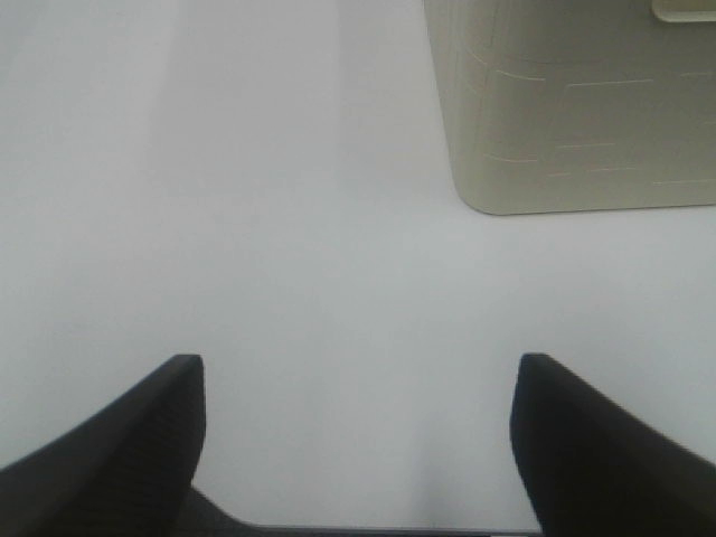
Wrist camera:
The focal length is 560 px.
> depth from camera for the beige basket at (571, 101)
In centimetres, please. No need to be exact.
roughly 31 centimetres
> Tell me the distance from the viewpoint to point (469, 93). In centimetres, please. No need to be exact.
roughly 34 centimetres
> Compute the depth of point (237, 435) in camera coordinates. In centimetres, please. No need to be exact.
roughly 33 centimetres
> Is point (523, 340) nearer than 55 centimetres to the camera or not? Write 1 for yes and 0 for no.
1
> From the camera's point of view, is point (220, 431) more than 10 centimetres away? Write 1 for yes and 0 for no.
1
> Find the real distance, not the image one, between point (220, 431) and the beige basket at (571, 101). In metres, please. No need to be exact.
roughly 0.27 metres
